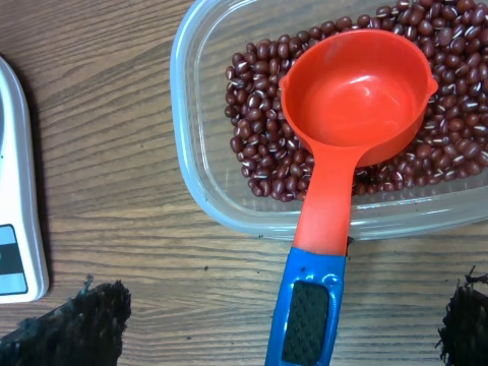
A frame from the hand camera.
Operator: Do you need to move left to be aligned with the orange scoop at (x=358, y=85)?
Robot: No
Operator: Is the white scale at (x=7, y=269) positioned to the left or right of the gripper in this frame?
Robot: Relative to the gripper, the white scale at (x=7, y=269) is on the left.
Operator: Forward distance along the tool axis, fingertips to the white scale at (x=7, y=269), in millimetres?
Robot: Only counting the approach direction, the white scale at (x=7, y=269) is forward of the fingertip plane by 130 millimetres.
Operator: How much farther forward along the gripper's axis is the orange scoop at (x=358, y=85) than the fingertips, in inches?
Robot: The remaining forward travel before the fingers are even with the orange scoop at (x=358, y=85) is 4.1 inches.
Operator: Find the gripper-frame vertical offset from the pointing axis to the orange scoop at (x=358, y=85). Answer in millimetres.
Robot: The TCP, moving up or down in the gripper's own frame to center on the orange scoop at (x=358, y=85), needs to go 45 millimetres up.
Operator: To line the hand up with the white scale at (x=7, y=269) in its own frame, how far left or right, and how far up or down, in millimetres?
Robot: To center the white scale at (x=7, y=269) on the tool axis, the gripper moves 222 millimetres left and 98 millimetres down.
